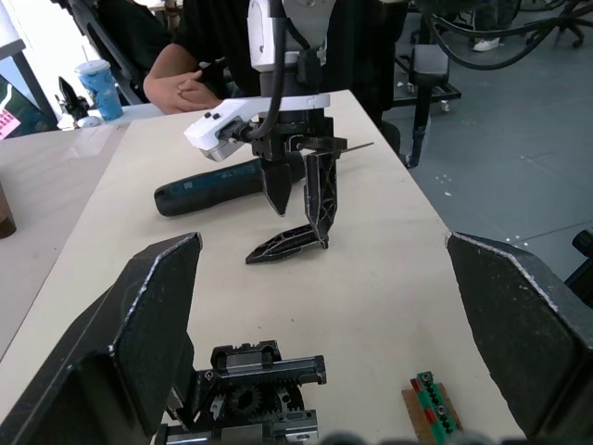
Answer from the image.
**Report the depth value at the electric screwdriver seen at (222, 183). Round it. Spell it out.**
Thirty-nine centimetres

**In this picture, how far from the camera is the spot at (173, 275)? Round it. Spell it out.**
Eight centimetres

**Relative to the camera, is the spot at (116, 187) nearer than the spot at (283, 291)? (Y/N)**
N

